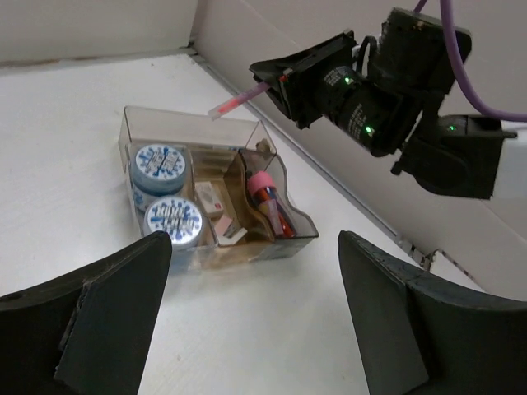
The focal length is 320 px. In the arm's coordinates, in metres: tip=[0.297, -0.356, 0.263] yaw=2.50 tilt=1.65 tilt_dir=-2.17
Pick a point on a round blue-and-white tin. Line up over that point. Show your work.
Round blue-and-white tin: pixel (158, 168)
Going straight down, the gripper lands at: (149, 380)
Error right in the picture ≈ -0.056 m (measured parallel to the ground, though from here the point appears right of the landing spot)
Error up in the picture ≈ 0.202 m
Picture right, in the arm's axes = (cos(yaw), sin(yaw)) = (cos(2.50), sin(2.50)) = (-0.801, 0.598)
Picture up, in the arm's axes = (-sin(yaw), cos(yaw)) = (-0.598, -0.801)
Move = error right × picture right + error up × picture up = -0.056 × (-0.801, 0.598) + 0.202 × (-0.598, -0.801) = (-0.076, -0.195) m
Goal = tip + move = (0.297, -0.356) + (-0.076, -0.195) = (0.221, -0.551) m
Length of the move = √((-0.076)² + (-0.195)²) = 0.209 m
Already lined up (within 0.02 m)? 0.209 ≥ 0.02, so no
